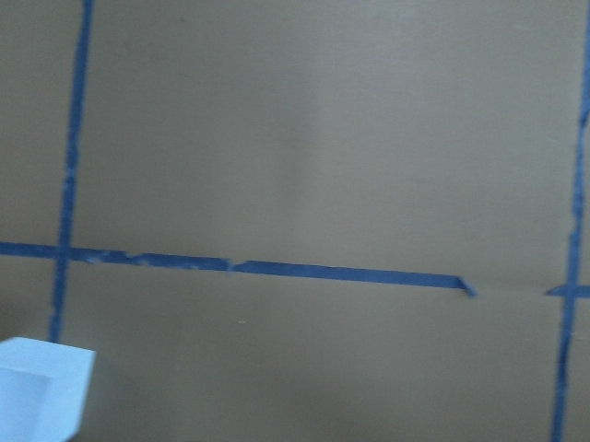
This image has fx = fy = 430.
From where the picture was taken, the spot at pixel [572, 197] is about 33.4 centimetres away.
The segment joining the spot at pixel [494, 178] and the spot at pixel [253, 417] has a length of 26.1 centimetres.
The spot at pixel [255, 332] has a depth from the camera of 32.4 centimetres.
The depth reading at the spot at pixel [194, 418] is 32.1 centimetres.
